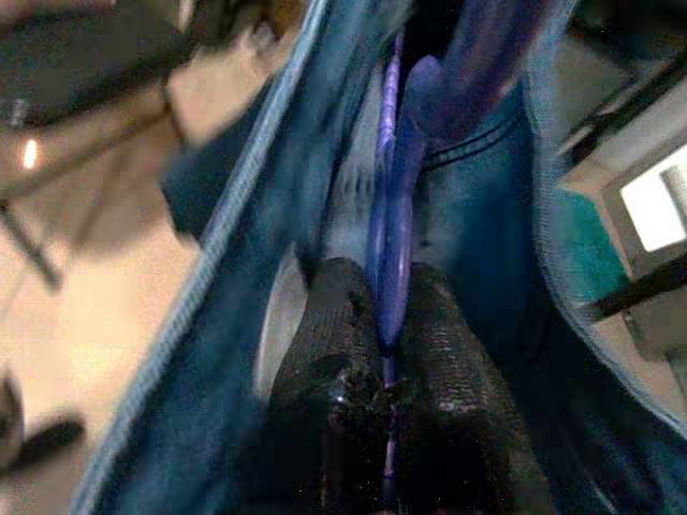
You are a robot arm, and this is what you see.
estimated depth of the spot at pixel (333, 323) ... 67 millimetres.
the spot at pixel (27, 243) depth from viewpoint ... 833 millimetres.
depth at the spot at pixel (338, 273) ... 76 millimetres.
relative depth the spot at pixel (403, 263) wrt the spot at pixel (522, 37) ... 21 millimetres.
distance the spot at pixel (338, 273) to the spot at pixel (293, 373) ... 20 millimetres.
